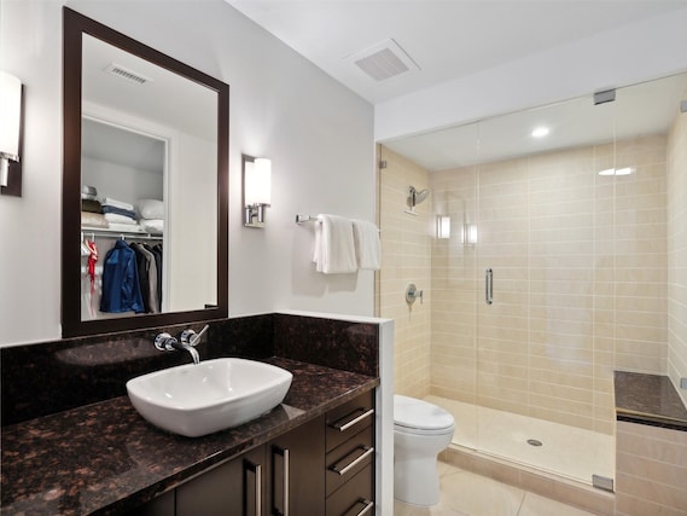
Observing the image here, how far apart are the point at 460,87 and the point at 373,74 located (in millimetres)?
593

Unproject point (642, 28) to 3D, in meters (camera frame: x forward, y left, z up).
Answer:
(1.83, -1.54, 1.18)

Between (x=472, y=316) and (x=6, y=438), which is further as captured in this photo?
(x=472, y=316)

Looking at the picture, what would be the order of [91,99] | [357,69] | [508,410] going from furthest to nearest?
1. [508,410]
2. [357,69]
3. [91,99]

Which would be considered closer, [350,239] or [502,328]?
[350,239]

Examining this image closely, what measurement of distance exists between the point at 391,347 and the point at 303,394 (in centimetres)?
44

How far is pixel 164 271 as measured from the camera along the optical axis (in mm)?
1500

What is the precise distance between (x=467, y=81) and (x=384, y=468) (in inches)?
90.9

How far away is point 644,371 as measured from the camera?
2.18 meters

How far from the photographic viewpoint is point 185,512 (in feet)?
2.88

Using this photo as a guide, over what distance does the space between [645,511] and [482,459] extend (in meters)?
0.80

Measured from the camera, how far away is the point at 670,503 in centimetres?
166

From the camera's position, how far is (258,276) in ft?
6.12

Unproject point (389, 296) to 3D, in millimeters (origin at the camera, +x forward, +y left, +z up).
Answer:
(2828, -359, -298)

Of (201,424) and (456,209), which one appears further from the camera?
(456,209)

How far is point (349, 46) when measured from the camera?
208cm

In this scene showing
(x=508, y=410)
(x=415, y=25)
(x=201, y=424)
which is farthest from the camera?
(x=508, y=410)

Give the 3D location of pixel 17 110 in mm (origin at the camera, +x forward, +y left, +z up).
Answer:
(1119, 956, 433)

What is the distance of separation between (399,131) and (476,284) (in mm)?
1302

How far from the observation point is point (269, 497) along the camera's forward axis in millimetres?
1068

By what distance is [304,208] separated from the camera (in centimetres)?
215

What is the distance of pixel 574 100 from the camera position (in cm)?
209

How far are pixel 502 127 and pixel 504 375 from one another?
5.97ft
